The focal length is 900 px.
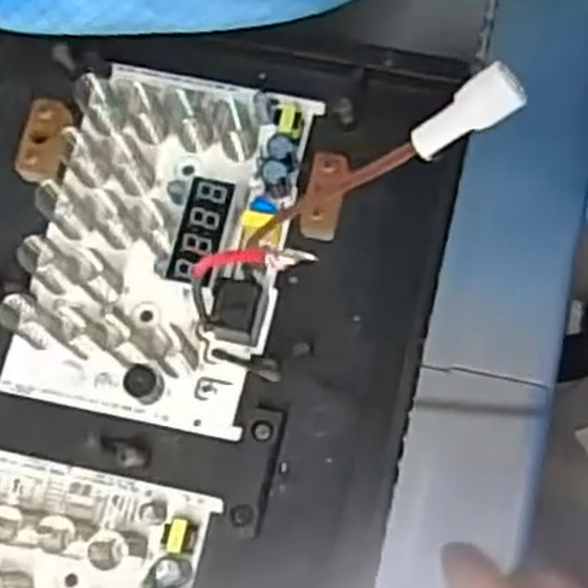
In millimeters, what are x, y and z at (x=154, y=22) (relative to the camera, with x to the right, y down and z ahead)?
(-48, -94, 333)

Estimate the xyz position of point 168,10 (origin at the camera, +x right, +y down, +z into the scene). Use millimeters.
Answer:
(-43, -97, 331)

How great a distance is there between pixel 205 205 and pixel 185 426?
0.080 meters

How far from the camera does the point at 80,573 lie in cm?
31.3

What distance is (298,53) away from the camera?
359 millimetres

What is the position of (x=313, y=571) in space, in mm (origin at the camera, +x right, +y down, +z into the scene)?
(6, 98, 308)

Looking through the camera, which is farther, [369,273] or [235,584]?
[369,273]

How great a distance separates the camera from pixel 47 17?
32.4cm

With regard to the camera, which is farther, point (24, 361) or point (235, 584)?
point (24, 361)

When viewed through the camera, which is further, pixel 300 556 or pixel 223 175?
pixel 223 175

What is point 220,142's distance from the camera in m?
0.358

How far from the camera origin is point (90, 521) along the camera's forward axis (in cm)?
31.7

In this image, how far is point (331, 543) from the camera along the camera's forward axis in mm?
310

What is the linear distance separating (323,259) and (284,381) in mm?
49

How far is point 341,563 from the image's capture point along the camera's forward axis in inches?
12.16

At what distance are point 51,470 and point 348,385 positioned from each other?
0.362 feet

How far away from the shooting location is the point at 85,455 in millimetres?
327

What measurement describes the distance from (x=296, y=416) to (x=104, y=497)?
0.073 m

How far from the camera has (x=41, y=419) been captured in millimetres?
334

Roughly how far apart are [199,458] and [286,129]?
4.95 inches

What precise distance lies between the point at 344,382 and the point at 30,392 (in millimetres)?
115
